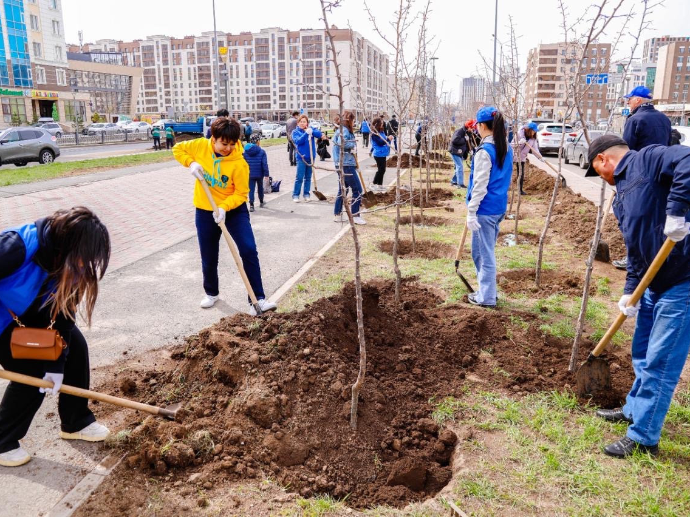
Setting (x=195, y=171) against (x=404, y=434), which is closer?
(x=404, y=434)

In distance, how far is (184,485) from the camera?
270cm

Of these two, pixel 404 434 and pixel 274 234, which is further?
pixel 274 234

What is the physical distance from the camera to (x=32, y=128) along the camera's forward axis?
2056 centimetres

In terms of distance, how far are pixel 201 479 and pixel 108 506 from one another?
45 cm

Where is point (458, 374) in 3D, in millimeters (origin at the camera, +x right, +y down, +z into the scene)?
(837, 857, 3969)

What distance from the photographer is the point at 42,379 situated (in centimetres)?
266

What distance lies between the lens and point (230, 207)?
4798 millimetres

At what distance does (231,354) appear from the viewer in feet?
12.1

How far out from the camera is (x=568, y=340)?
14.9 ft

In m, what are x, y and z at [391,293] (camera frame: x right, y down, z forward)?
(0.49, 0.37, 5.61)

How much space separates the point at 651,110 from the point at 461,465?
5413mm

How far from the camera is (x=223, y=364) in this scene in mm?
3616

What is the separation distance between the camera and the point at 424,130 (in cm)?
928

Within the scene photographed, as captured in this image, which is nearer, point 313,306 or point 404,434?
point 404,434

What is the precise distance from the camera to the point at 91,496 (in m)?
2.58

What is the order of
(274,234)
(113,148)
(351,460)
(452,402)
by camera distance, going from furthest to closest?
(113,148) > (274,234) > (452,402) > (351,460)

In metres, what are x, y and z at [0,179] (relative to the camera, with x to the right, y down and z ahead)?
(-9.57, -2.18, 14.47)

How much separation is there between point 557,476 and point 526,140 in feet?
33.1

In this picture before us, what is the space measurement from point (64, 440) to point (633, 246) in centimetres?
345

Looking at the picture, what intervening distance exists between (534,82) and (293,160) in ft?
34.1

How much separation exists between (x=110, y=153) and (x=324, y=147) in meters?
17.8

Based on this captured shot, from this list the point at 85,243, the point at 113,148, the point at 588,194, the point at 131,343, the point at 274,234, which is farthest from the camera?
the point at 113,148
